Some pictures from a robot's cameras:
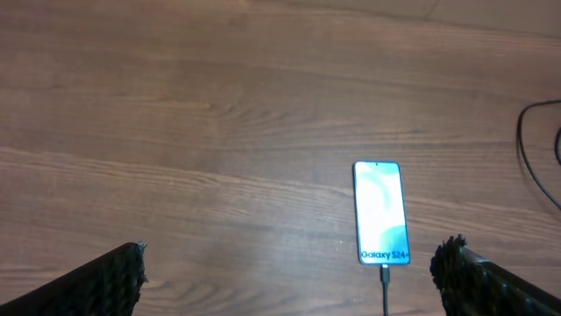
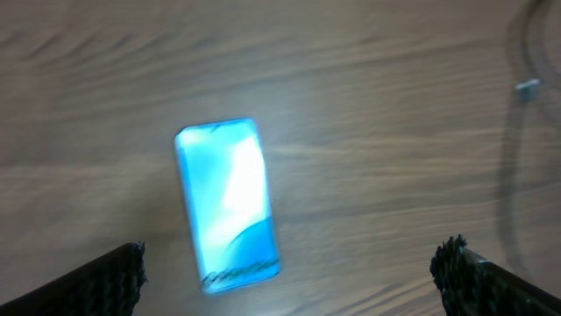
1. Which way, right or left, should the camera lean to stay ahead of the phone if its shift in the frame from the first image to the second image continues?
Left
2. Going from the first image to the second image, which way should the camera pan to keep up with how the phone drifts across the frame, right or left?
Left
